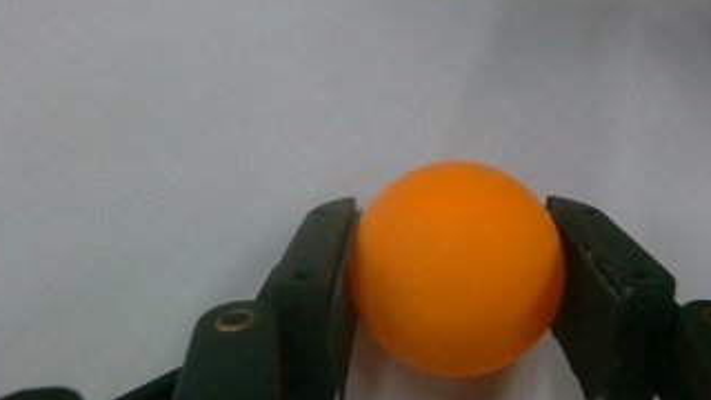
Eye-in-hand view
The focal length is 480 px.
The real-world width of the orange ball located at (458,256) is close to 3.4 centimeters.
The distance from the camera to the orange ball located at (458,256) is 6.9 centimeters.
